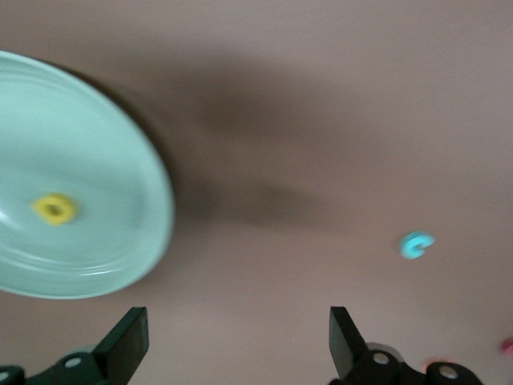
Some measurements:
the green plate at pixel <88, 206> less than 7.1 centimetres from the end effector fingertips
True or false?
False.
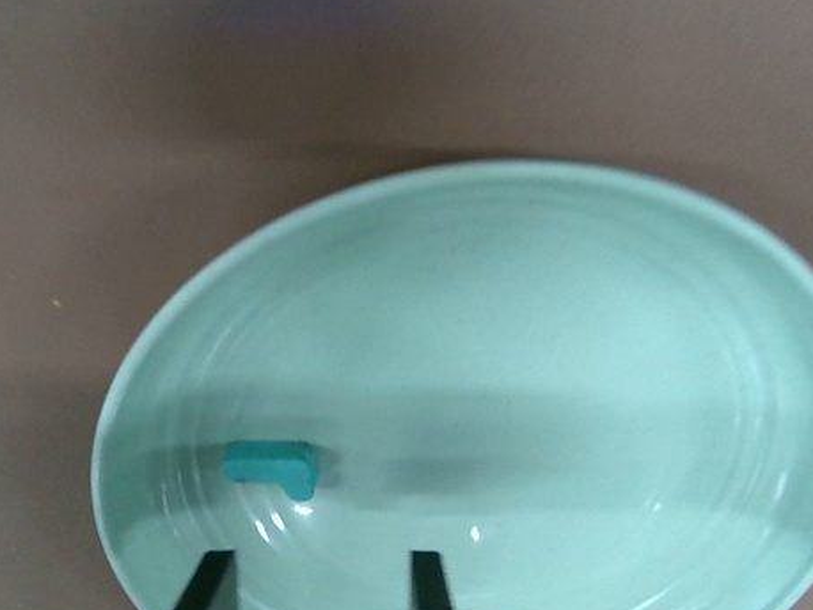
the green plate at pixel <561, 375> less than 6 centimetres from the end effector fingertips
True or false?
False.
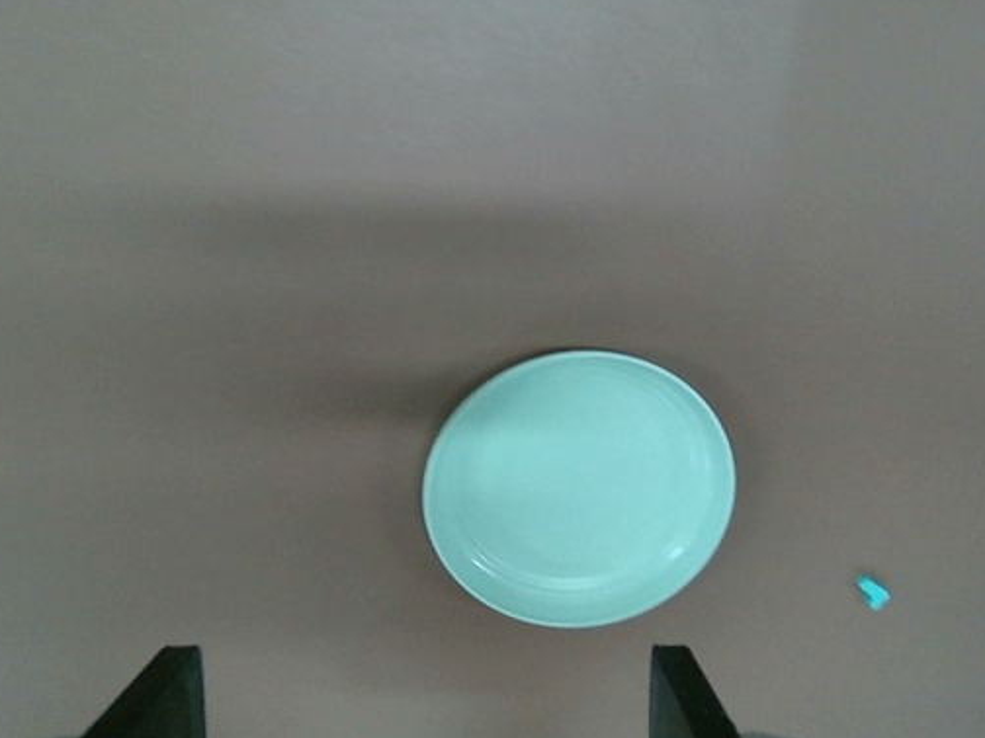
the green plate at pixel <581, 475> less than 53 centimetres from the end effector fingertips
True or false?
True.
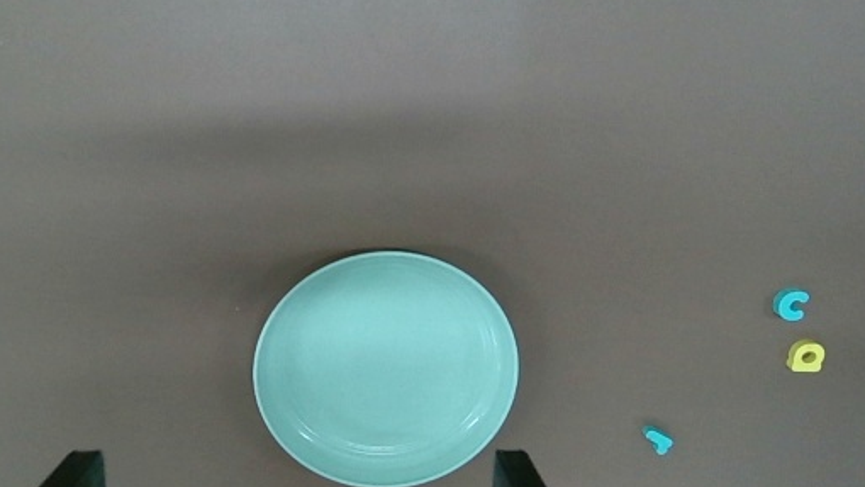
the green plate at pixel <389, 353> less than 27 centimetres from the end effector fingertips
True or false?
False.
